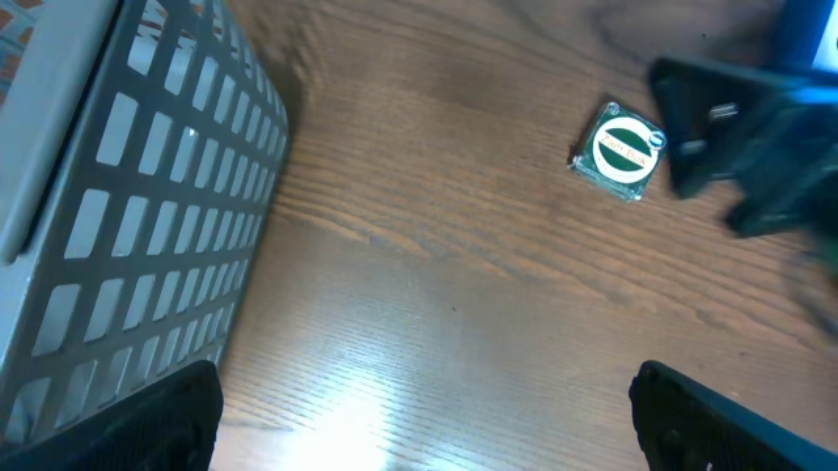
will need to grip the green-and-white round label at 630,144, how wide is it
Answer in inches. ~2.2 in
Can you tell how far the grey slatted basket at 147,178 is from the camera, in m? ~0.182 m
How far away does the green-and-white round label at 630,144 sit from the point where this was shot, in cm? ~35.8 cm
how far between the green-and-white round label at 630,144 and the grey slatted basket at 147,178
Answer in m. ~0.347 m
